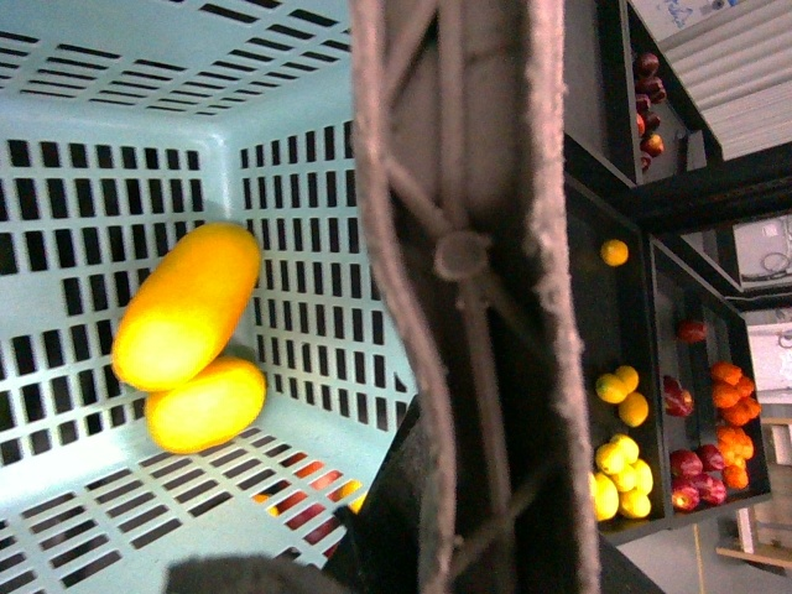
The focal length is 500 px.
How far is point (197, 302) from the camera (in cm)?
26.7
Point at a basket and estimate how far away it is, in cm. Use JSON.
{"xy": [157, 118], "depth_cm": 29.0}
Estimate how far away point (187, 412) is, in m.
0.28
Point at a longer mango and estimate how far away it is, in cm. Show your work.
Location: (180, 321)
Opposite edges: (134, 386), (243, 229)
Apparent span = sqrt((243 - 134)^2 + (386 - 229)^2) = 191 px
True span ≈ 10.7 cm
Depth = focal length * true span / apparent span = 500 * 10.7 / 191 = 28.0 cm
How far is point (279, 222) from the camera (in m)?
0.36
